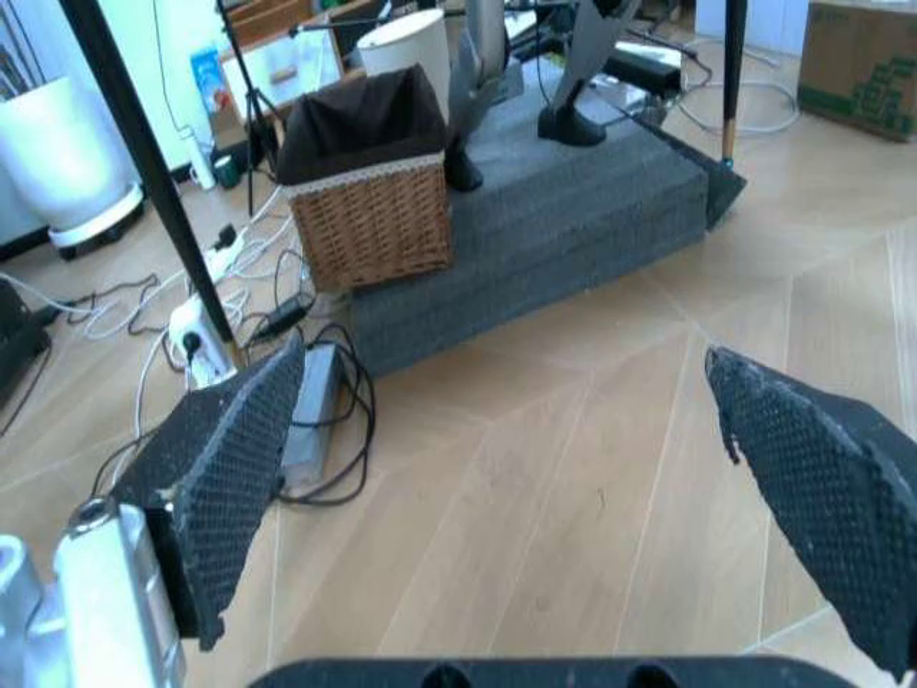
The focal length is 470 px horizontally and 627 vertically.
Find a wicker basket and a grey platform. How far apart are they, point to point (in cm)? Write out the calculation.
Wicker basket: pixel (370, 222), depth ≈ 89.8 cm
Grey platform: pixel (562, 218), depth ≈ 97.0 cm
Difference across the image ≈ 38.9 cm
Depth difference = 97.0 − 89.8 = 7.2 cm
Distance = √(difference across the image² + depth difference²) = √(38.9² + 7.2²) = 39.6 cm
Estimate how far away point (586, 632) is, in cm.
57.2
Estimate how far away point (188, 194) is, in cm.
221.7
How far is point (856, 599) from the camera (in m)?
0.083
